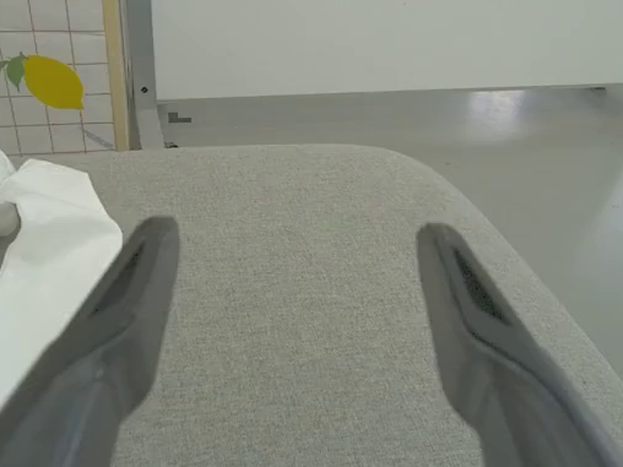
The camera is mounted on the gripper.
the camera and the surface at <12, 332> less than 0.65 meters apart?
Yep.
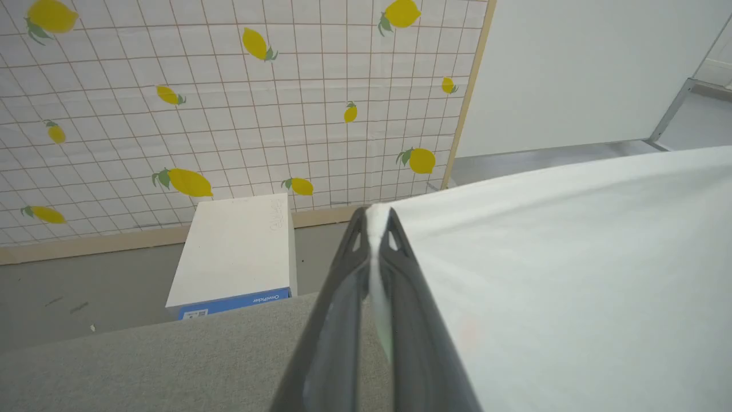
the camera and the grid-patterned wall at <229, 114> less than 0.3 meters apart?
Nope.
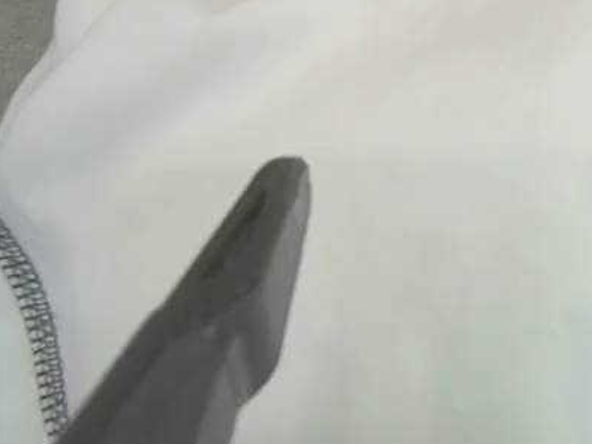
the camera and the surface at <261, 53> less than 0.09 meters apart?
Nope.
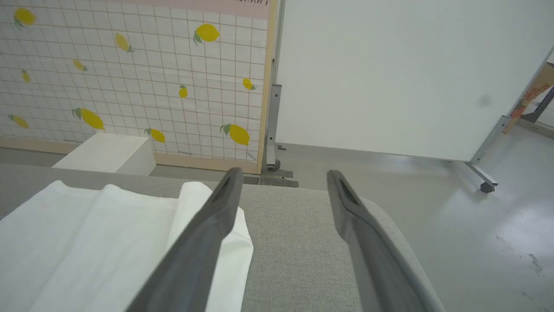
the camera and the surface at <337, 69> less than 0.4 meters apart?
Nope.
